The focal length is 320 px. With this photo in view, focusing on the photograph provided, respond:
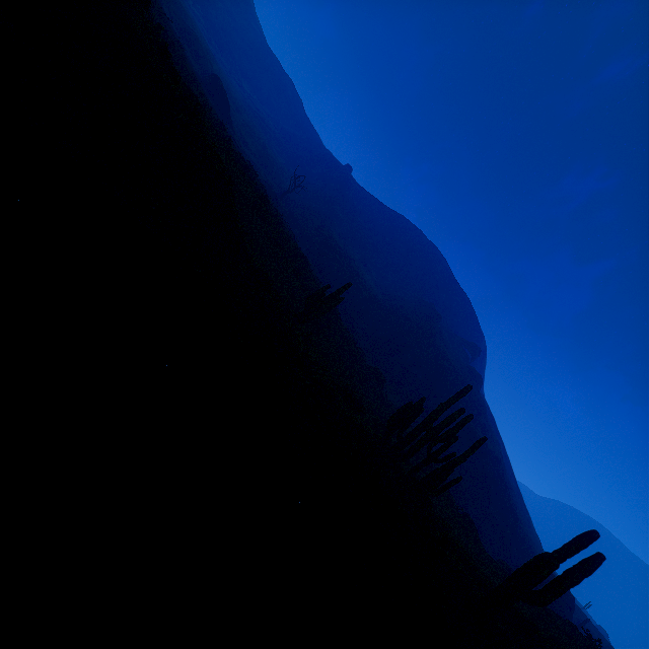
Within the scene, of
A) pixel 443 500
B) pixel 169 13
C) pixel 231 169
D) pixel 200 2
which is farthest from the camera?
pixel 200 2

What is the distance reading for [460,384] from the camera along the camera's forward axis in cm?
5569

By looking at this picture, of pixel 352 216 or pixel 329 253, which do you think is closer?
pixel 329 253

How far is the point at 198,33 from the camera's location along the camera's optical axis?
5597cm

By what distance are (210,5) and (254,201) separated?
88.0 meters

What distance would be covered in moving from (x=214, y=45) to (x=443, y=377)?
89.4 metres

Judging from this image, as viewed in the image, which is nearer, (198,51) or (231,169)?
(231,169)

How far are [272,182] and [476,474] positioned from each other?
57.9m

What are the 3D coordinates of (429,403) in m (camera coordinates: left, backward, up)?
(-15.12, -46.75, -11.32)

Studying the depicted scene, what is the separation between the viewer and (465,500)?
3822cm

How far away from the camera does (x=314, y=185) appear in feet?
248

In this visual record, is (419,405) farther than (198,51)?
No

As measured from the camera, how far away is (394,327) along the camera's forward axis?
55625 mm

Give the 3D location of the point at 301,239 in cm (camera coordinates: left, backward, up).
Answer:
(389, -5528, 1442)

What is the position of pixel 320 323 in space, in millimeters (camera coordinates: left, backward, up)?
(304, -27828, 43)

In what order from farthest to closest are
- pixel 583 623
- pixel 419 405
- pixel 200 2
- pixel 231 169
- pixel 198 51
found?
1. pixel 200 2
2. pixel 198 51
3. pixel 583 623
4. pixel 231 169
5. pixel 419 405

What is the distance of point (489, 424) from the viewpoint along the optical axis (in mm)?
58031

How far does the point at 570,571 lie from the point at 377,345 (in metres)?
41.7

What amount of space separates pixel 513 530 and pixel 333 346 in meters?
36.3

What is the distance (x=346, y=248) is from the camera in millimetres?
64062

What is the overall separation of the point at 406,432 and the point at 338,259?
35030mm

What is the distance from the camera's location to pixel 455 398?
17250 mm

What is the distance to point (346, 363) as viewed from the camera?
2869 centimetres
